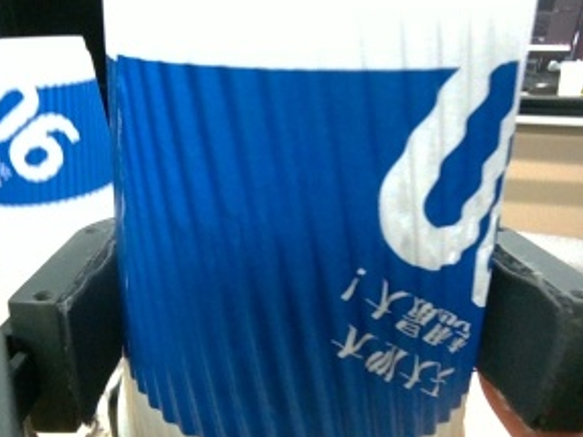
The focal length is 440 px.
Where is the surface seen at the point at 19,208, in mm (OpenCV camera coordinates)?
(-125, -5, 192)

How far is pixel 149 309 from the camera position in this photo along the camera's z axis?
0.064 metres

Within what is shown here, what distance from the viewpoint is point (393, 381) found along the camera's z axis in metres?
0.063

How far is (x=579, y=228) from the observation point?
1.445 meters

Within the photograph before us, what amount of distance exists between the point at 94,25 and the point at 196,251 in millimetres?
1405

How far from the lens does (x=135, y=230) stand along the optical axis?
0.062 m

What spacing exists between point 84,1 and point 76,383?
1391mm

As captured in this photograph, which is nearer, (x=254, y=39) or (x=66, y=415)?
(x=254, y=39)

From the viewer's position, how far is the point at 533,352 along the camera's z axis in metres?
0.075

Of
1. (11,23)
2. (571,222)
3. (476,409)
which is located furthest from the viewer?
(571,222)

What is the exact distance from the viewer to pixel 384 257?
5.6cm

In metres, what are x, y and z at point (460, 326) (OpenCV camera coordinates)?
(0.024, 0.016, 0.067)

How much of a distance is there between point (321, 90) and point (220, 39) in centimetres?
1.2

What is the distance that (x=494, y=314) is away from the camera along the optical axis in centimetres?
8.3

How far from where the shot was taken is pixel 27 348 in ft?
0.210

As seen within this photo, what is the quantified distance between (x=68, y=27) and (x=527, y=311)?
1398 millimetres

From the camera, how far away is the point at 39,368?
6.5cm

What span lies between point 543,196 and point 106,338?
5.172ft

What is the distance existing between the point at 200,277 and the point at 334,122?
1.02 inches

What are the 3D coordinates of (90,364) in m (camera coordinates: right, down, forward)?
(-0.033, 0.024, 0.070)

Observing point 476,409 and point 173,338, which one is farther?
point 476,409

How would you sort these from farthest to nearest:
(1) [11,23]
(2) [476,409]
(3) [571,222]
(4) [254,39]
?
1. (3) [571,222]
2. (1) [11,23]
3. (2) [476,409]
4. (4) [254,39]
